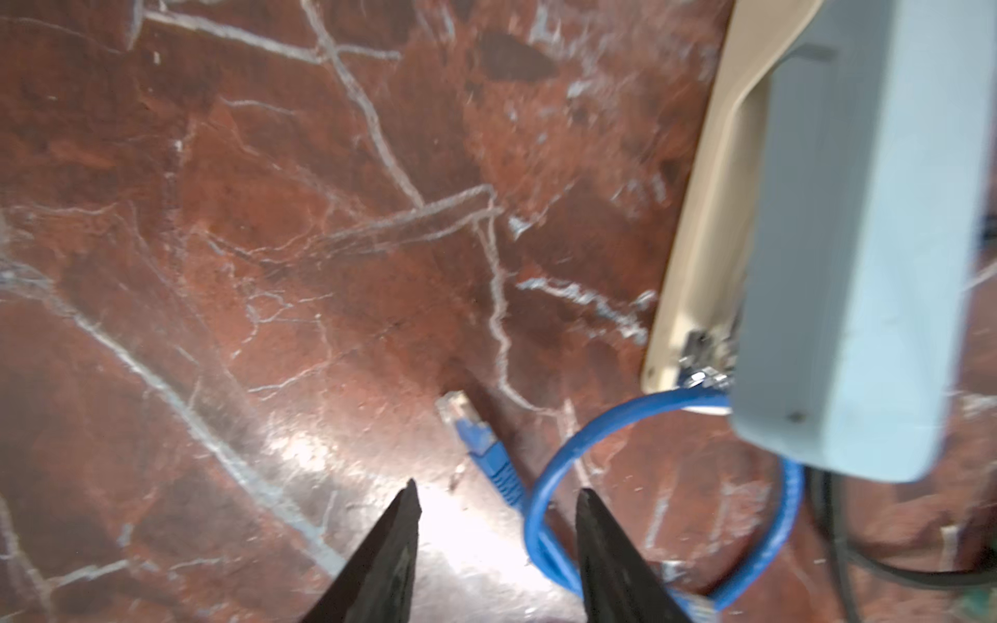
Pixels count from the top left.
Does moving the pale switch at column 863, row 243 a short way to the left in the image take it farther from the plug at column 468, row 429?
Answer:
no
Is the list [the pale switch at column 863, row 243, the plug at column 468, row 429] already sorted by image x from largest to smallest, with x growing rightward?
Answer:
yes
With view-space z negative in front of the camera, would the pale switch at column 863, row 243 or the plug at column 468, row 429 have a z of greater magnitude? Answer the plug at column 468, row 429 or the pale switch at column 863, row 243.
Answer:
the plug
